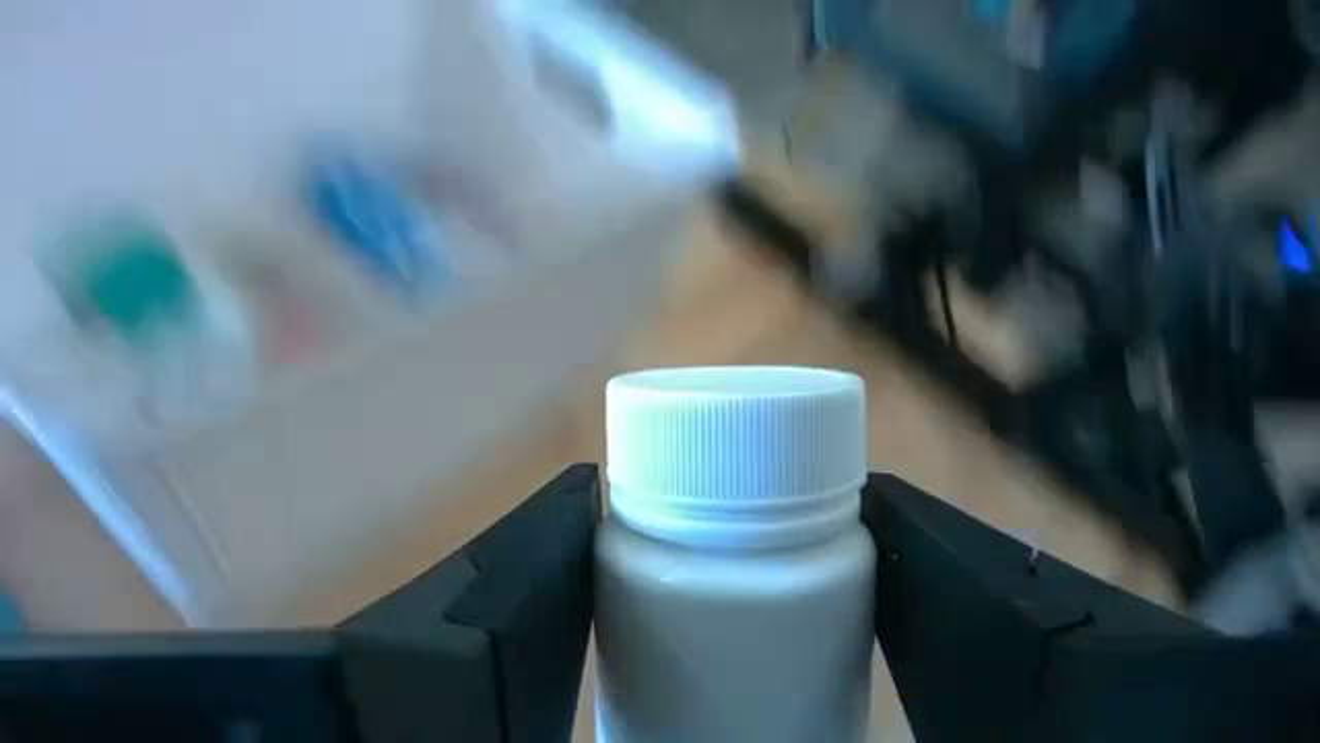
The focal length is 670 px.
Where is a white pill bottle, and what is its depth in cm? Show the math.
Pixel: (735, 550)
Edge pixels: (597, 555), (873, 555)
Size in the image = 873 − 597 = 276 px
Real size ≈ 3.6 cm
Depth = focal length × real size ÷ size in the image = 670 × 3.6 ÷ 276 = 8.7 cm
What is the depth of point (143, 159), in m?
0.421
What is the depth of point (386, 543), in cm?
38.2
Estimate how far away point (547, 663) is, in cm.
7.3
